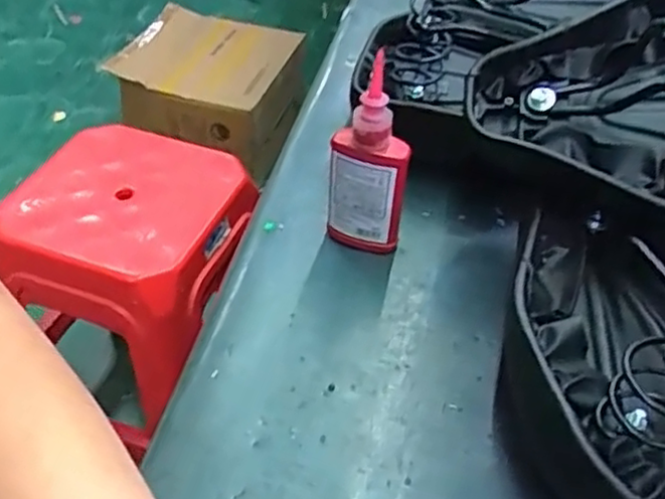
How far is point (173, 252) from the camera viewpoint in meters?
0.925

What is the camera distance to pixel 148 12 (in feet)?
8.215

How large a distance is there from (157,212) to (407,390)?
605 mm

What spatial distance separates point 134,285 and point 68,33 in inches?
72.83

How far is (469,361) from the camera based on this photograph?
0.478 metres

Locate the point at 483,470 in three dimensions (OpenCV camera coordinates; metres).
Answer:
(0.086, 0.126, 0.413)

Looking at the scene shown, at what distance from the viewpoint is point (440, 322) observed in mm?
507

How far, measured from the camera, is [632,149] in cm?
48.4

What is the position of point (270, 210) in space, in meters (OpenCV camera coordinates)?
(-0.049, -0.031, 0.567)

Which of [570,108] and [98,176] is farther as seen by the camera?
[98,176]

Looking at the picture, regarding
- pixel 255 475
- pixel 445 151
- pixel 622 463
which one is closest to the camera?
pixel 622 463

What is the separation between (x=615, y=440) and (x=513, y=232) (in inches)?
9.29

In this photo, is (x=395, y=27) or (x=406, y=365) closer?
(x=406, y=365)

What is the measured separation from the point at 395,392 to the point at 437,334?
0.200 feet

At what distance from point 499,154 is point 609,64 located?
9.6 centimetres

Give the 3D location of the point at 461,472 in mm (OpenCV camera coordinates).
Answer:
(74, 128, 414)

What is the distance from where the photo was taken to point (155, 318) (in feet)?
2.908

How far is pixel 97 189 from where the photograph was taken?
1001 mm

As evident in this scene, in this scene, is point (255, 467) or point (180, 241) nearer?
point (255, 467)

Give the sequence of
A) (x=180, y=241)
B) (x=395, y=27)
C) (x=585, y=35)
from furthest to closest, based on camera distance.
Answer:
(x=180, y=241) → (x=395, y=27) → (x=585, y=35)

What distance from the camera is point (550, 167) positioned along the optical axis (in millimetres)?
487

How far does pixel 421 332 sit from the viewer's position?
1.628 ft

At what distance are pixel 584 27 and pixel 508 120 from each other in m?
0.085
